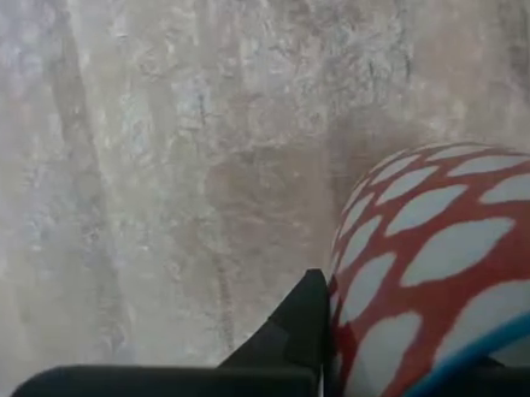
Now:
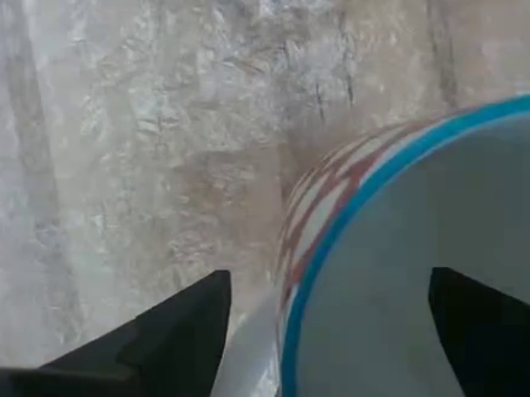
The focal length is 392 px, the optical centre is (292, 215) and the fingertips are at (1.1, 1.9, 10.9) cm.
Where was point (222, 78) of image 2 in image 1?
[266, 68]
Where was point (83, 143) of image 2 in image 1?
[125, 142]
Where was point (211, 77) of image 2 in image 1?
[255, 68]
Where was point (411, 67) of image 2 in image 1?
[477, 48]
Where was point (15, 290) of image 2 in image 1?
[63, 294]
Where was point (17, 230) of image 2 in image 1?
[64, 234]
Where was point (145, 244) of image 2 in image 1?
[187, 245]
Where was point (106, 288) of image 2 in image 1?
[152, 293]
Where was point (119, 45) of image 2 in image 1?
[160, 38]
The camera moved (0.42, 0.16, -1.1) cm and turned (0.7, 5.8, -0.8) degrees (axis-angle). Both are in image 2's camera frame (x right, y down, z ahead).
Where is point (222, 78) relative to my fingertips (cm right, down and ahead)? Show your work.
Same point in image 1: (266, 68)
Lens distortion: small
With the camera's turn undone = (266, 68) rotated by (-0.7, -5.8, 0.8) degrees = (228, 71)
Parallax in y = 71 - 78 = -7 px, too small to triangulate
Depth ~ 14.6 cm
Right of the camera = (x - centre x) * depth / focal length = (222 - 292) * 14.6 / 392 = -2.6 cm
Down from the camera = (y - centre y) * depth / focal length = (78 - 215) * 14.6 / 392 = -5.1 cm
From the fingertips = (right, down, depth) - fingertips = (-2.6, -5.1, 14.6) - (1.1, 1.9, 10.9) = (-3.7, -7.0, 3.7) cm
If I closed now, would that point be between the fingertips? no
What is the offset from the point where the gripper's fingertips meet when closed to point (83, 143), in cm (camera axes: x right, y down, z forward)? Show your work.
Same point in image 1: (125, 142)
Lens distortion: small
With the camera's turn undone = (125, 142) rotated by (-0.7, -5.8, 0.8) degrees = (77, 141)
Parallax in x = 77 - 83 = -6 px, too small to triangulate
Depth ~ 14.5 cm
Right of the camera = (x - centre x) * depth / focal length = (83 - 292) * 14.5 / 392 = -7.7 cm
Down from the camera = (y - centre y) * depth / focal length = (143 - 215) * 14.5 / 392 = -2.7 cm
From the fingertips = (right, down, depth) - fingertips = (-7.7, -2.7, 14.5) - (1.1, 1.9, 10.9) = (-8.8, -4.6, 3.6) cm
If I closed now, would that point be between the fingertips? no
